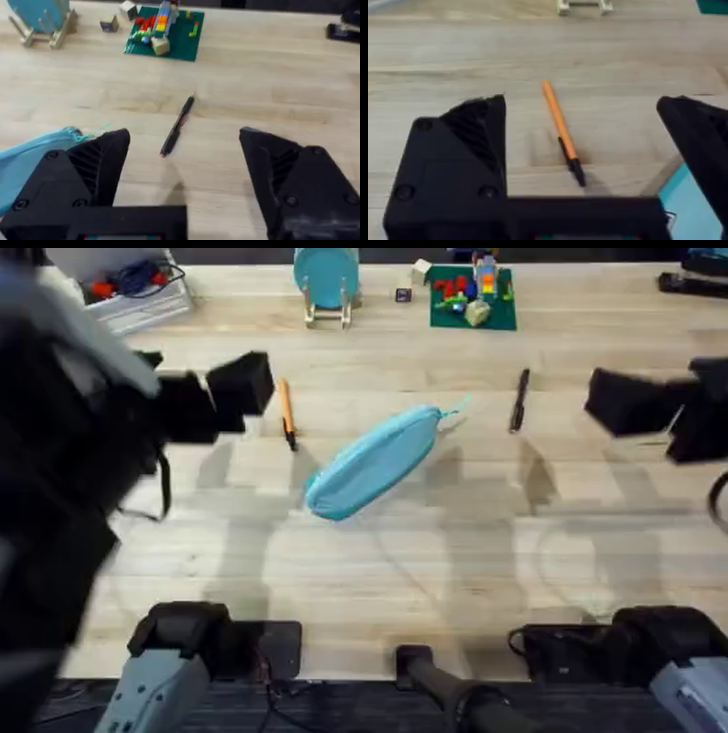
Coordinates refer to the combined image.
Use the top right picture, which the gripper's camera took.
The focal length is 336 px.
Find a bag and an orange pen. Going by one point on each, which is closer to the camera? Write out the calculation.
Bag: at (680, 197), depth ~ 34.0 cm
Orange pen: at (562, 131), depth ~ 41.4 cm
Compare the depths: 34.0 < 41.4
Answer: bag
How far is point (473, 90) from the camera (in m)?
0.45
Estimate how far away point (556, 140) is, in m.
0.42
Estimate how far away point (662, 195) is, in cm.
36.2
